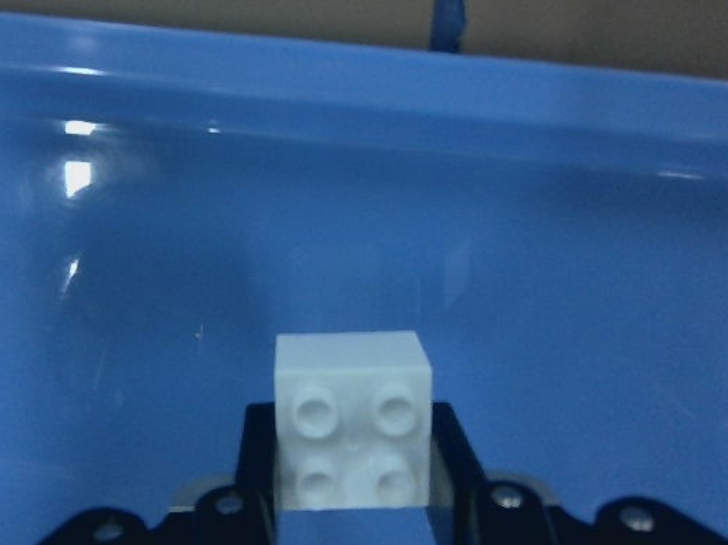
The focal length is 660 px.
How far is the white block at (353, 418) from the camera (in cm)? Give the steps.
Real size ≈ 3.7 cm
Endpoints: (353, 333), (353, 507)
Size in pixels = 507 - 333 = 174 px
Distance from the camera = focal length * real size / size in pixels = 660 * 3.7 / 174 = 14.0 cm
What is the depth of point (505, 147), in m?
0.178
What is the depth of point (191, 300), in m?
0.193
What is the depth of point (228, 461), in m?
0.200
